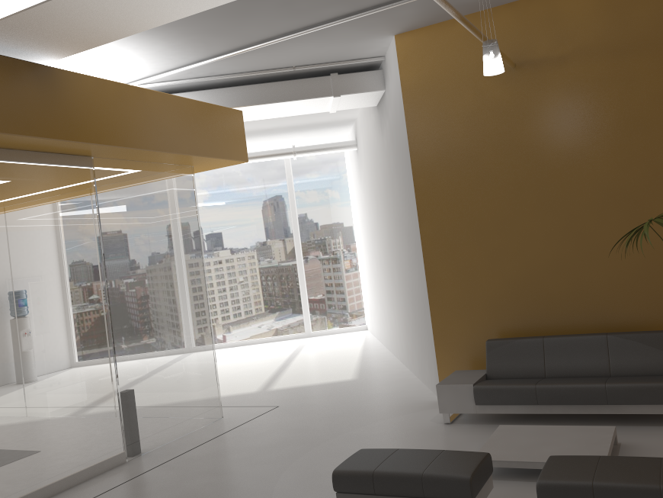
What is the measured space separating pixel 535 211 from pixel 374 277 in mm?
6136

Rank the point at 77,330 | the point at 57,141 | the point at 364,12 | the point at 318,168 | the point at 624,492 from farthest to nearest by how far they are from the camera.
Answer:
the point at 318,168 > the point at 364,12 > the point at 77,330 > the point at 57,141 > the point at 624,492

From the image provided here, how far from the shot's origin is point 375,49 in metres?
8.81

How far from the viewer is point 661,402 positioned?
622cm

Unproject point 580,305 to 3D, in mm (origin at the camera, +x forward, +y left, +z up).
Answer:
(7514, -2723, -616)

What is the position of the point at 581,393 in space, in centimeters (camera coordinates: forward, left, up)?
(651, -236, -137)

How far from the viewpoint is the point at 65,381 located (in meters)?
6.57

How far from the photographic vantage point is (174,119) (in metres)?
7.74

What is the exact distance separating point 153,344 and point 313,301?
28.6 feet

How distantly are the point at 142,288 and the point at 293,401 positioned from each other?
278 cm

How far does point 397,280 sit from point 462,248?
2634 millimetres

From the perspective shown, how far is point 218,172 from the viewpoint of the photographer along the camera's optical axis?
16.2 metres

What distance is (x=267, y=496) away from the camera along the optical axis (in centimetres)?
563

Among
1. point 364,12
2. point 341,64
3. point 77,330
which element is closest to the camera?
point 77,330

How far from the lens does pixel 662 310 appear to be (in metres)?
7.15

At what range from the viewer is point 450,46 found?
799 cm

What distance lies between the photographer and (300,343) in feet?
50.1

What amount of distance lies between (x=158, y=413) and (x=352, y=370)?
13.5 feet

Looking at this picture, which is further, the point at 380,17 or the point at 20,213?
the point at 380,17

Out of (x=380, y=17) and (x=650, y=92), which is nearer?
(x=650, y=92)

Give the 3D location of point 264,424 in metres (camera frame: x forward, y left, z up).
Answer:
(8.12, 0.80, -2.10)

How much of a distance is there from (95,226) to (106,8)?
8.78 feet
